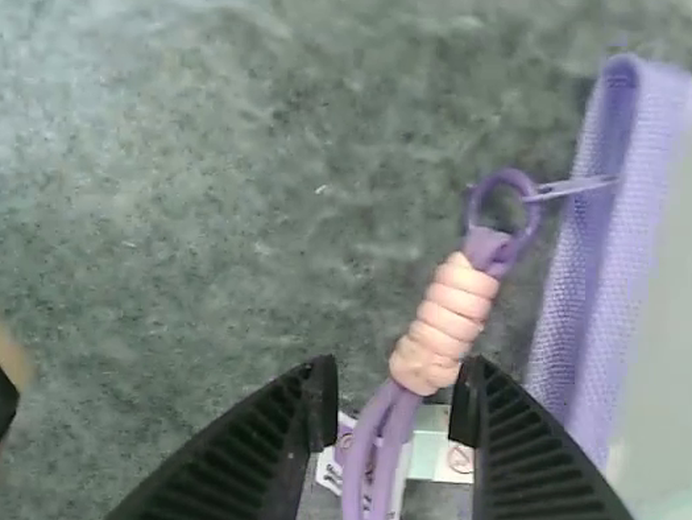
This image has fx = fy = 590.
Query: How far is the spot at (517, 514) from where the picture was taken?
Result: 3.3 in
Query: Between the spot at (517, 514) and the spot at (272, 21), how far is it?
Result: 4.9 in
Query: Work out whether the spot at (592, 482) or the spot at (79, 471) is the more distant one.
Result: the spot at (79, 471)
